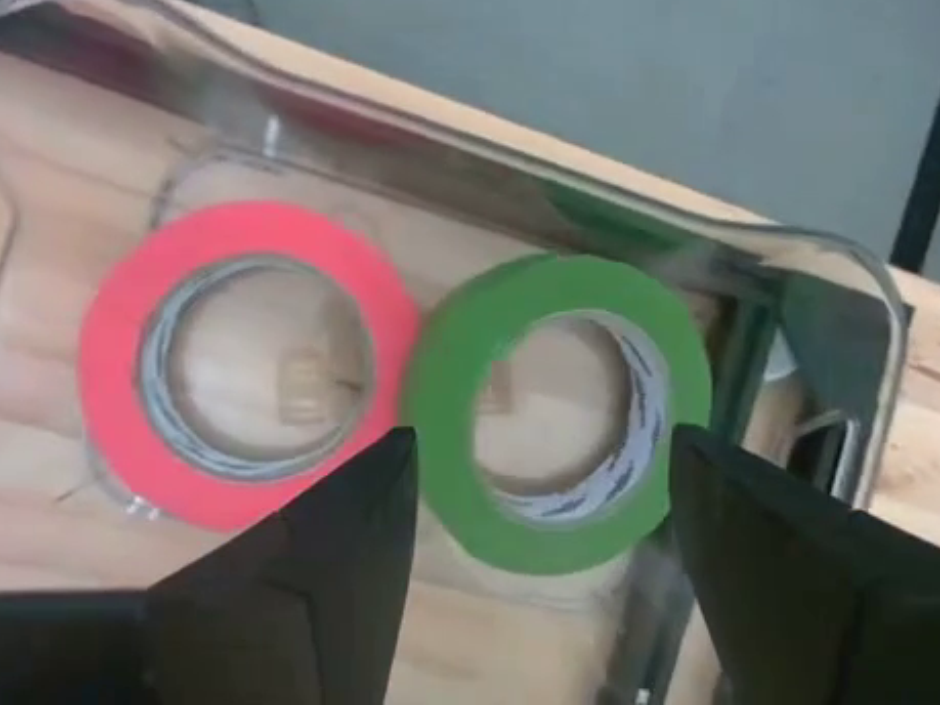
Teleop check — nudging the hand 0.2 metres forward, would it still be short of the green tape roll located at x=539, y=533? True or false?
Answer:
False.
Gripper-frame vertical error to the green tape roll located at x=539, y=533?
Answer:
Down 0.093 metres.
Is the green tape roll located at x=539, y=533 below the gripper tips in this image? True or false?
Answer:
True.
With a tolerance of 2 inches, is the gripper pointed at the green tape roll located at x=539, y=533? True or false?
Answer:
False.
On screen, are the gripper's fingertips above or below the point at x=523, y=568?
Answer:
Above.
